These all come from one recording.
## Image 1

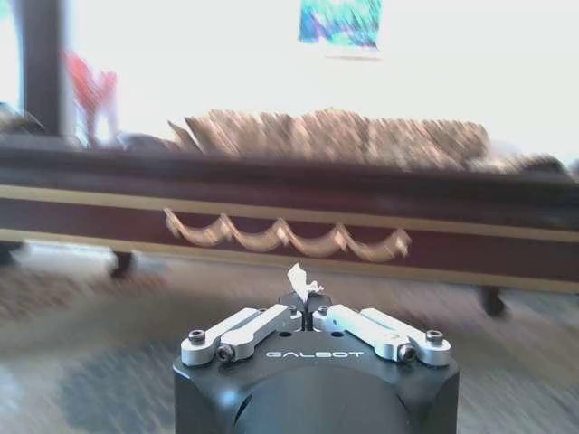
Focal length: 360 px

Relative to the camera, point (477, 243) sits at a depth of 0.60 m.
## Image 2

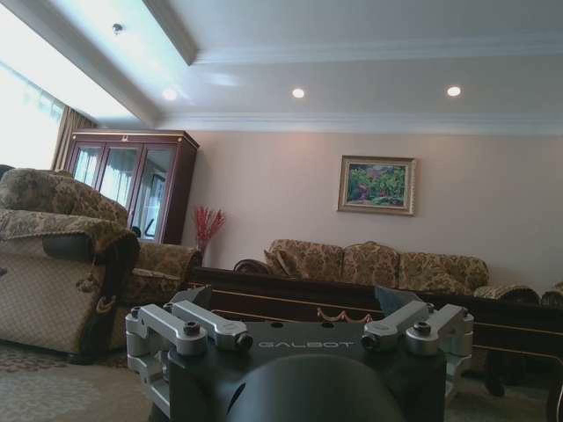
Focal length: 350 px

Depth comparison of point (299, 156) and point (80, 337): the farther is point (299, 156).
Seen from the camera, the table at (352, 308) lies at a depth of 1.54 m.
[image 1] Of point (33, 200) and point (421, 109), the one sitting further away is point (421, 109).
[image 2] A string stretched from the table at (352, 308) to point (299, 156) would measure 2.73 m.
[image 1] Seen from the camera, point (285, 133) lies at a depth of 2.09 m.
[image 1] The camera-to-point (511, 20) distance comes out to 2.06 m.
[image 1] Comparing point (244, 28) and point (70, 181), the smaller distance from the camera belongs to point (70, 181).
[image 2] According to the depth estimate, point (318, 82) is 3.48 m from the camera.
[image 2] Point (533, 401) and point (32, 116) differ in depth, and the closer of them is point (533, 401).
